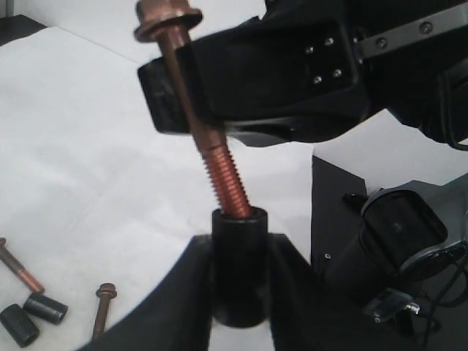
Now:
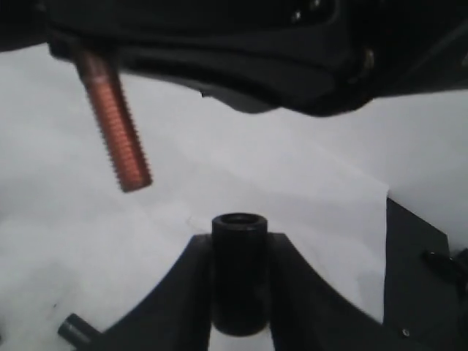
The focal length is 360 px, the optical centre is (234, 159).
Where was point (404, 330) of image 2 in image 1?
[326, 254]
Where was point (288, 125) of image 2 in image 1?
hidden
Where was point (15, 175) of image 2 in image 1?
out of view
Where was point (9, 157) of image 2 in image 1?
out of view
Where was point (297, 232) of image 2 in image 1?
hidden
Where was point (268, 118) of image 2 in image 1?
hidden
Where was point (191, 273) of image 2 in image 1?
on the gripper
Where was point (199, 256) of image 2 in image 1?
on the gripper
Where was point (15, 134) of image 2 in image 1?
out of view
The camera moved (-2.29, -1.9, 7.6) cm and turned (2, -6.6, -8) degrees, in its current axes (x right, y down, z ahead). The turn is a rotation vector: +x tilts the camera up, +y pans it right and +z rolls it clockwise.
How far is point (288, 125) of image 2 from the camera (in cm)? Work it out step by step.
Same point in image 1: hidden, so can't triangulate
Depth: about 64.8 cm
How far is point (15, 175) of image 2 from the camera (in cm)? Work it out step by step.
Same point in image 1: out of view, so can't triangulate
Depth: about 35.1 cm
